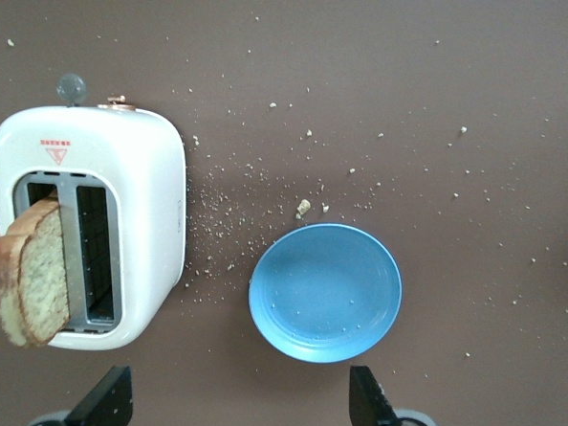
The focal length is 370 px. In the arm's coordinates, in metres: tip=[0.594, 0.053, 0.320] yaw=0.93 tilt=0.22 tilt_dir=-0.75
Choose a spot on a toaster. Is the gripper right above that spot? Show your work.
Toaster: at (112, 158)
Going straight down, the gripper lands at: (262, 205)
Gap right in the picture ≈ -0.115 m
Gap up in the picture ≈ 0.080 m
Picture right, in the arm's axes = (cos(yaw), sin(yaw)) = (cos(0.93), sin(0.93)) = (0.598, 0.802)
Picture up, in the arm's axes = (-sin(yaw), cos(yaw)) = (-0.802, 0.598)
Move = gap right · picture right + gap up · picture up = -0.115 · (0.598, 0.802) + 0.080 · (-0.802, 0.598) = (-0.133, -0.044) m
Goal = tip + move = (0.594, 0.053) + (-0.133, -0.044) = (0.461, 0.009) m
Length of the move = √((-0.133)² + (-0.044)²) = 0.140 m
Lined up (within 0.02 m)? 0.140 ≥ 0.02, so no
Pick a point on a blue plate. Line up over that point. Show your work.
Blue plate: at (326, 287)
Going straight down, the gripper lands at: (262, 205)
Gap right in the picture ≈ 0.083 m
Gap up in the picture ≈ -0.114 m
Picture right, in the arm's axes = (cos(yaw), sin(yaw)) = (cos(0.93), sin(0.93)) = (0.598, 0.802)
Picture up, in the arm's axes = (-sin(yaw), cos(yaw)) = (-0.802, 0.598)
Move = gap right · picture right + gap up · picture up = 0.083 · (0.598, 0.802) + (-0.114) · (-0.802, 0.598) = (0.141, -0.002) m
Goal = tip + move = (0.594, 0.053) + (0.141, -0.002) = (0.735, 0.051) m
Length of the move = √(0.141² + (-0.002)²) = 0.141 m
Lined up before the move (within 0.02 m)? 0.141 ≥ 0.02, so no
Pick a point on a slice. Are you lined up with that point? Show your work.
Slice: at (27, 257)
Going straight down, the gripper lands at: (262, 205)
Gap right in the picture ≈ -0.167 m
Gap up in the picture ≈ 0.014 m, after correcting for the viewing angle (in raw pixels, the point is below the landing spot)
Picture right, in the arm's axes = (cos(yaw), sin(yaw)) = (cos(0.93), sin(0.93)) = (0.598, 0.802)
Picture up, in the arm's axes = (-sin(yaw), cos(yaw)) = (-0.802, 0.598)
Move = gap right · picture right + gap up · picture up = -0.167 · (0.598, 0.802) + 0.014 · (-0.802, 0.598) = (-0.111, -0.126) m
Goal = tip + move = (0.594, 0.053) + (-0.111, -0.126) = (0.483, -0.073) m
Length of the move = √((-0.111)² + (-0.126)²) = 0.168 m
Lined up (within 0.02 m)? 0.168 ≥ 0.02, so no
